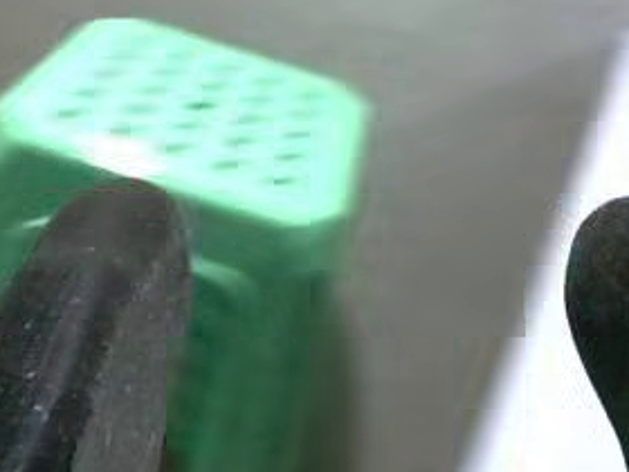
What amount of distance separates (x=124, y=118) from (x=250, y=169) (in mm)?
102

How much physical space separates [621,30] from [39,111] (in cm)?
50.6

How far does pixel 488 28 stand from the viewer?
82.5 centimetres

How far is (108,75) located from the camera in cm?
71.3

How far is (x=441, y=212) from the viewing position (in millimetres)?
903

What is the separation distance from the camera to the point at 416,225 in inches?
36.11

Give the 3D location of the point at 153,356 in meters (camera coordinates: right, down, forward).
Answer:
(-0.014, 0.011, 0.084)

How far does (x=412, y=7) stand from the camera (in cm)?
83.8

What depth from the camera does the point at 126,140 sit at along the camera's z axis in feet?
2.112

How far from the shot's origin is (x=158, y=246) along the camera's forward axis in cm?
8.6

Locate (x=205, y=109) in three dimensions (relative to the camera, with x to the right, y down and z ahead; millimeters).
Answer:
(-84, -99, 713)

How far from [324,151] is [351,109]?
0.091 meters

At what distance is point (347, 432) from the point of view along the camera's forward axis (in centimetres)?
105.5

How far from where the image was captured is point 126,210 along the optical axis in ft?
0.296

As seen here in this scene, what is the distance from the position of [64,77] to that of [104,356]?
2.181 feet

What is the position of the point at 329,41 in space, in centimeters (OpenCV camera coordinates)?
(1.6, -18.8, 87.6)
